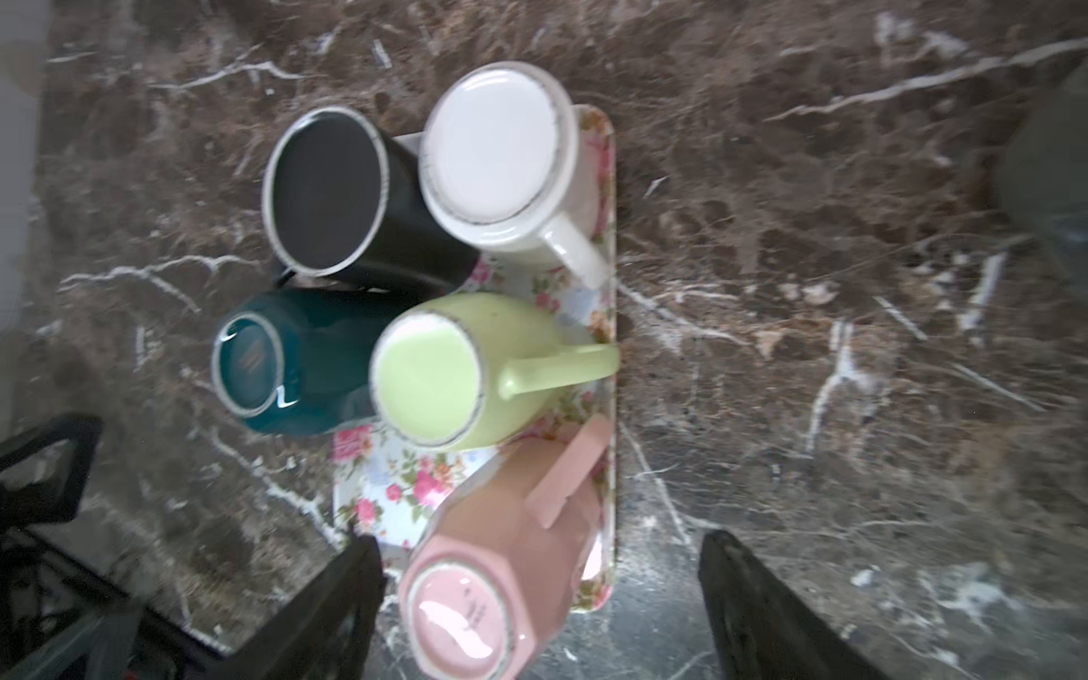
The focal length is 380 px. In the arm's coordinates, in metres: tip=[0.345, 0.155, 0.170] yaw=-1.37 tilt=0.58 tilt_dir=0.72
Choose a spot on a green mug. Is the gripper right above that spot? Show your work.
Green mug: pixel (474, 362)
Where the gripper would land: (607, 450)
Offset right in the picture ~ -0.046 m
Offset up in the picture ~ 0.043 m
Picture right, in the arm's axes = (cos(yaw), sin(yaw)) = (cos(-1.37), sin(-1.37)) = (0.199, -0.980)
Picture up, in the arm's axes = (-sin(yaw), cos(yaw)) = (0.980, 0.199)
Move = offset right * picture right + offset up * picture up = -0.046 * (0.199, -0.980) + 0.043 * (0.980, 0.199) = (0.033, 0.054) m
New position = tip + move = (0.345, 0.155) + (0.033, 0.054) = (0.378, 0.209) m
Distance to move = sqrt(0.033**2 + 0.054**2) = 0.063 m
Lined up (within 0.02 m)? 0.063 >= 0.02, so no
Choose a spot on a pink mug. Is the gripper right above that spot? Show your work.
Pink mug: pixel (493, 574)
Where the gripper would land: (607, 450)
Offset right in the picture ~ -0.035 m
Offset up in the picture ~ -0.034 m
Picture right, in the arm's axes = (cos(yaw), sin(yaw)) = (cos(-1.37), sin(-1.37)) = (0.199, -0.980)
Picture up, in the arm's axes = (-sin(yaw), cos(yaw)) = (0.980, 0.199)
Move = offset right * picture right + offset up * picture up = -0.035 * (0.199, -0.980) + (-0.034) * (0.980, 0.199) = (-0.040, 0.028) m
New position = tip + move = (0.345, 0.155) + (-0.040, 0.028) = (0.305, 0.183) m
Distance to move = sqrt((-0.040)**2 + 0.028**2) = 0.049 m
Lined up (within 0.02 m)? 0.049 >= 0.02, so no
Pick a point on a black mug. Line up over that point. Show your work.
Black mug: pixel (353, 228)
Where the gripper would land: (607, 450)
Offset right in the picture ~ -0.114 m
Offset up in the picture ~ 0.102 m
Picture right, in the arm's axes = (cos(yaw), sin(yaw)) = (cos(-1.37), sin(-1.37)) = (0.199, -0.980)
Picture up, in the arm's axes = (-sin(yaw), cos(yaw)) = (0.980, 0.199)
Move = offset right * picture right + offset up * picture up = -0.114 * (0.199, -0.980) + 0.102 * (0.980, 0.199) = (0.077, 0.132) m
New position = tip + move = (0.345, 0.155) + (0.077, 0.132) = (0.422, 0.287) m
Distance to move = sqrt(0.077**2 + 0.132**2) = 0.153 m
Already lined up (within 0.02 m)? 0.153 >= 0.02, so no
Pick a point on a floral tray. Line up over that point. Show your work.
Floral tray: pixel (394, 480)
Where the gripper would land: (607, 450)
Offset right in the picture ~ -0.171 m
Offset up in the picture ~ -0.046 m
Picture right, in the arm's axes = (cos(yaw), sin(yaw)) = (cos(-1.37), sin(-1.37)) = (0.199, -0.980)
Picture up, in the arm's axes = (-sin(yaw), cos(yaw)) = (0.980, 0.199)
Move = offset right * picture right + offset up * picture up = -0.171 * (0.199, -0.980) + (-0.046) * (0.980, 0.199) = (-0.079, 0.158) m
New position = tip + move = (0.345, 0.155) + (-0.079, 0.158) = (0.266, 0.313) m
Distance to move = sqrt((-0.079)**2 + 0.158**2) = 0.177 m
Already lined up (within 0.02 m)? 0.177 >= 0.02, so no
